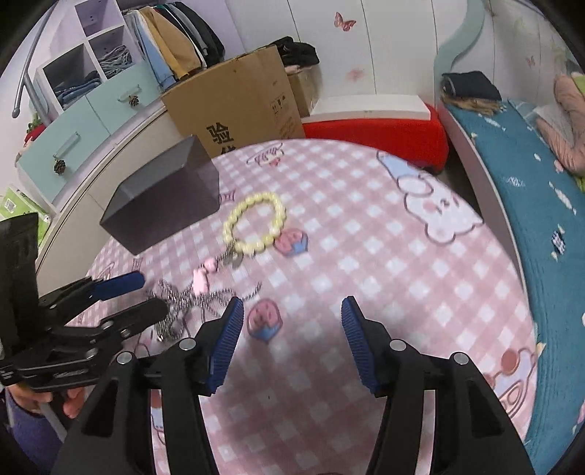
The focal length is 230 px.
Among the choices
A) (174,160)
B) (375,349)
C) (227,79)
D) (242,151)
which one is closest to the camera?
(375,349)

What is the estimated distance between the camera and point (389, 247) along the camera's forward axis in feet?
0.514

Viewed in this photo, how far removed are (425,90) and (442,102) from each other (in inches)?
6.59

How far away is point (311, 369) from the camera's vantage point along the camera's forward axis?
123 millimetres

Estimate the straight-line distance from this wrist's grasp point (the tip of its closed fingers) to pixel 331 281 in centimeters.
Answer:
3.8

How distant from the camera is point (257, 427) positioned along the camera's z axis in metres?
0.106

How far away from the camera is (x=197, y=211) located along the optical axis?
22.9 centimetres

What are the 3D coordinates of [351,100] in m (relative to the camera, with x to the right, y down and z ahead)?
(0.334, -0.834, 1.079)

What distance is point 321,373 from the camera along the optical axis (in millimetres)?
120

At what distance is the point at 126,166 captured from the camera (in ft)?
2.114

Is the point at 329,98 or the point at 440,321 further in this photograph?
the point at 329,98

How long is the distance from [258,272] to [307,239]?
0.047m

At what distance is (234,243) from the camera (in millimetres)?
194

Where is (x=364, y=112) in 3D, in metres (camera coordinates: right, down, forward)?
(0.355, -0.668, 0.961)

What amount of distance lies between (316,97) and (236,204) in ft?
4.262

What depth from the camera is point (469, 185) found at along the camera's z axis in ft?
3.186

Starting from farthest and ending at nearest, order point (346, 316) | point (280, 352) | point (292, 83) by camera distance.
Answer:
point (292, 83)
point (280, 352)
point (346, 316)

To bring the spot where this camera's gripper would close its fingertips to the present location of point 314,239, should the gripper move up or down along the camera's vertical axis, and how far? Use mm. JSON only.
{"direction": "up", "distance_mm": 41}

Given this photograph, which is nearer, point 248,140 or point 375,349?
point 375,349

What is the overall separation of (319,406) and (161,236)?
24.1cm

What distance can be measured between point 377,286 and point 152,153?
3.184 ft

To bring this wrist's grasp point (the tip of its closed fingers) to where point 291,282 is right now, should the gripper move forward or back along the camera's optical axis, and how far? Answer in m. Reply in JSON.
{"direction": "forward", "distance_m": 0.034}

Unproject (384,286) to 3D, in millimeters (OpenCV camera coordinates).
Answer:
(60, 28, 141)

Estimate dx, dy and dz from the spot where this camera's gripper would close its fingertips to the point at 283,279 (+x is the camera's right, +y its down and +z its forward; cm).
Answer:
(-0.9, -1.1, 3.8)

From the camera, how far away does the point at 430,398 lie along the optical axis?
9.0 centimetres

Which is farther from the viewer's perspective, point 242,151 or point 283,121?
point 283,121

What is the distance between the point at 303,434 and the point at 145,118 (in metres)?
1.177
